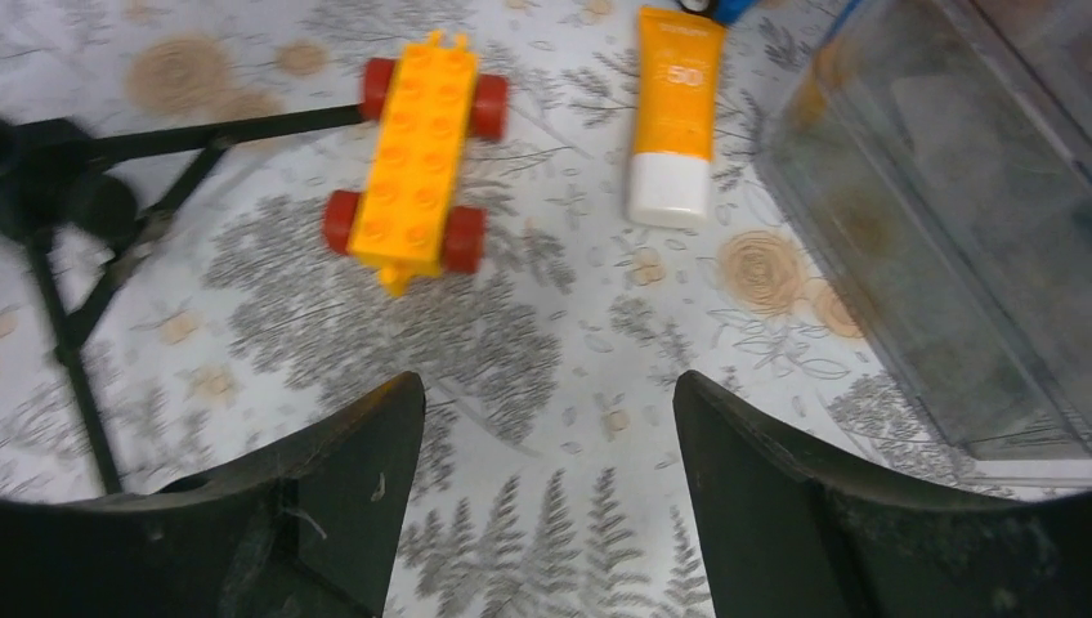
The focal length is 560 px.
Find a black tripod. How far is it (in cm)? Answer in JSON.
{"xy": [103, 209], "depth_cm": 17.2}
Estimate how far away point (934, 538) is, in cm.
4.8
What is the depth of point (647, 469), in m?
0.219
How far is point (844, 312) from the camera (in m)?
0.243
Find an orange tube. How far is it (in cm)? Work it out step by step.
Position in the image: (674, 104)
Opposite edges: (636, 115), (713, 122)
Size in pixels = sqrt((713 - 636)^2 + (122 - 115)^2) = 77 px
Physical size ≈ 3.4 cm
Depth = focal length * physical size / size in pixels = 560 * 3.4 / 77 = 24.7 cm
